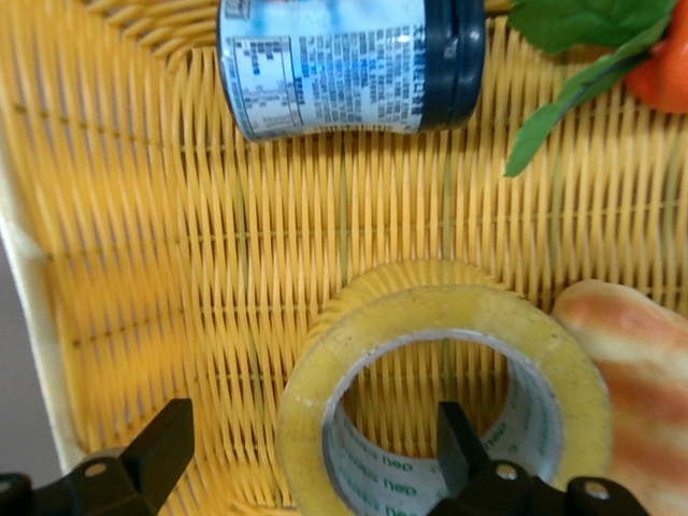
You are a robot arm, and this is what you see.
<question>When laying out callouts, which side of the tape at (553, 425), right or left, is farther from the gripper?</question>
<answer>right</answer>
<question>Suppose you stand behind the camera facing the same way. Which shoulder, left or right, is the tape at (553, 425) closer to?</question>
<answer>right</answer>
